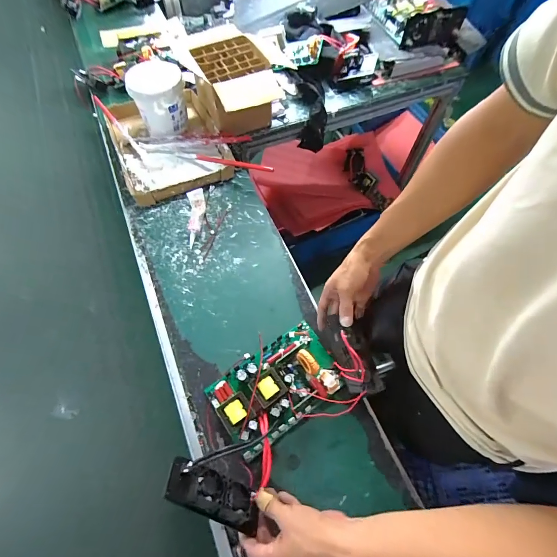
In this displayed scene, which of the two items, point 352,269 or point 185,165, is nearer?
point 352,269

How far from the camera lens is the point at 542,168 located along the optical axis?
224 millimetres

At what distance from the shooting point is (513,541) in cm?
28.0

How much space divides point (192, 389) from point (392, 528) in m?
0.337

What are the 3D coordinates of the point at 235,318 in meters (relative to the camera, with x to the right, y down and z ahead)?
(-0.081, 0.076, 0.591)

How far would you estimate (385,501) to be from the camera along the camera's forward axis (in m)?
0.447

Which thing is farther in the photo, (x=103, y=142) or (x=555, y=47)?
(x=103, y=142)

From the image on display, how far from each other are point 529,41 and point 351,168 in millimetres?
1035

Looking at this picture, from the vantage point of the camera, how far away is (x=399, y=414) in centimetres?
56.0

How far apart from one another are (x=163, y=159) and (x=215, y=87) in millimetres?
210

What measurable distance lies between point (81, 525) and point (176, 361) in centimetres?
112.3

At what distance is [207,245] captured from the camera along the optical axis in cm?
65.3

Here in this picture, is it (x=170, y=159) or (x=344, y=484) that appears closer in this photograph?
(x=344, y=484)

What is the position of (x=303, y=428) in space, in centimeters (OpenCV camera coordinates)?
(4.1, 24.2, 50.6)

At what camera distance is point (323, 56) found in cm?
85.6

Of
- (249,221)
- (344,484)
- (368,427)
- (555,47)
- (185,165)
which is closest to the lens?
(555,47)

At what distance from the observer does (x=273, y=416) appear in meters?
0.482

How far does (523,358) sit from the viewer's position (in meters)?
0.257

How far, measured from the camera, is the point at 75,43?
1046 millimetres

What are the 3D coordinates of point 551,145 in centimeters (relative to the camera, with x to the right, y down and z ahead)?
(18.9, -9.2, 21.7)

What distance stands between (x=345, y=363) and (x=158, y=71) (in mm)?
790

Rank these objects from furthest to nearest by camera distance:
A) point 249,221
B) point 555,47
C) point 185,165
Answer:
1. point 185,165
2. point 249,221
3. point 555,47

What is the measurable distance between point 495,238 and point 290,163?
1128 millimetres
